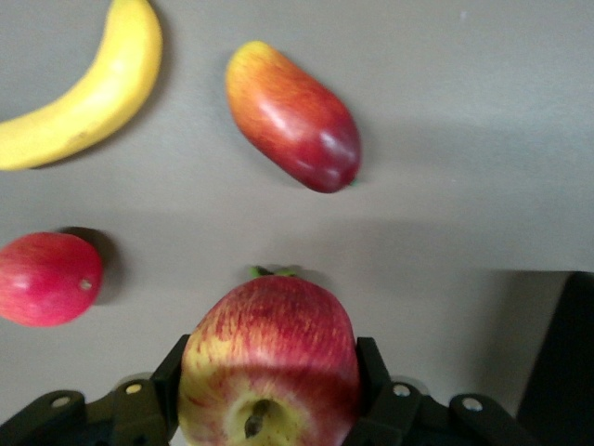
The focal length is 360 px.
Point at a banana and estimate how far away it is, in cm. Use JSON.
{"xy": [128, 79], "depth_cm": 25.6}
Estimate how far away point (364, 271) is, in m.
0.33
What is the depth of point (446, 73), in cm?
27.9
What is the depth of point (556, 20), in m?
0.27
